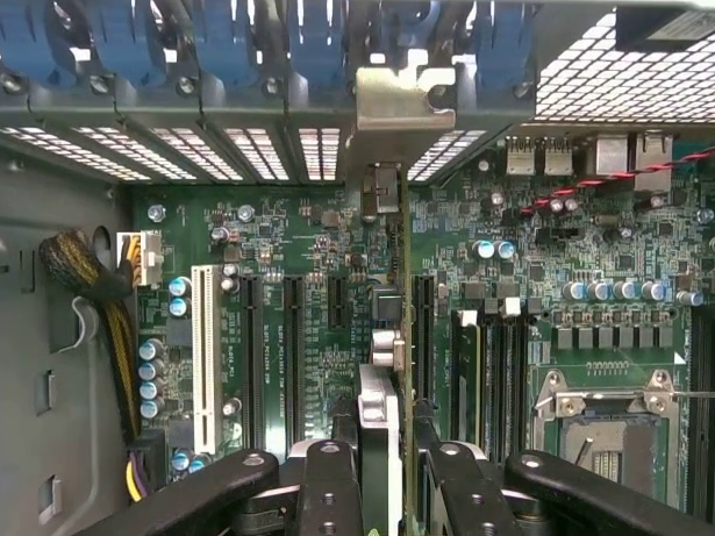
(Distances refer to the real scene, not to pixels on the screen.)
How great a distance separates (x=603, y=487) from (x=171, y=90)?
12.9 centimetres

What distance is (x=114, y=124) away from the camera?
12.2 centimetres

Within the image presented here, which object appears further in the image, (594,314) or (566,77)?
(594,314)

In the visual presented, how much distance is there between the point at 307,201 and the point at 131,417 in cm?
13.3

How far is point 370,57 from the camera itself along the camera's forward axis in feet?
0.372

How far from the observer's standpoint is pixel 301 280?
219 mm

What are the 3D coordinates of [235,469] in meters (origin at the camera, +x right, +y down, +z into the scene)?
(-0.026, 0.042, 0.094)

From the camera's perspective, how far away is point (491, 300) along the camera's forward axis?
0.691 feet

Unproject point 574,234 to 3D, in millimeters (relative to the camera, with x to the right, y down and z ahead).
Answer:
(103, -16, 217)

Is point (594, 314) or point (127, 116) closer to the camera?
point (127, 116)

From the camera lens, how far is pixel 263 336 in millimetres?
222

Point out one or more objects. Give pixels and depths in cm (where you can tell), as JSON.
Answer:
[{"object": "green motherboard", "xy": [309, 235], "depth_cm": 22.3}, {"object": "gpu", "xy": [398, 341]}]

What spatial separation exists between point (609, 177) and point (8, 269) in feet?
0.719

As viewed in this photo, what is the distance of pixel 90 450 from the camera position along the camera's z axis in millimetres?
188

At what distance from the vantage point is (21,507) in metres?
0.146

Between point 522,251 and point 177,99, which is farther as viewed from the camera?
point 522,251

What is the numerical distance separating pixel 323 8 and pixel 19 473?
0.547ft

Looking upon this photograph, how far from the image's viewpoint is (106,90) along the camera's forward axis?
110mm
